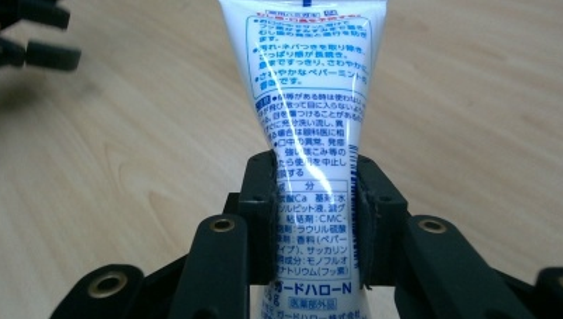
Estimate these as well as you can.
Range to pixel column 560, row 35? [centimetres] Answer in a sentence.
The distance between the lens and pixel column 560, row 35 is 26.6 cm.

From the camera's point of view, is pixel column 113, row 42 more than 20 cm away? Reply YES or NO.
YES

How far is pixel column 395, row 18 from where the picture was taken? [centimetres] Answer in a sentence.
Pixel column 395, row 18 has a depth from the camera of 30.5 cm.

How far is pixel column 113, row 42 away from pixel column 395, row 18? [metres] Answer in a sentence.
Pixel column 395, row 18 lies at a distance from pixel column 113, row 42 of about 0.308 m.

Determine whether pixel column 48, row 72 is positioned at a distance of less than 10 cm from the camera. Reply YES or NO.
NO

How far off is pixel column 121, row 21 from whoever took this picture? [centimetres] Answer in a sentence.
Pixel column 121, row 21 is at a depth of 36.5 cm.

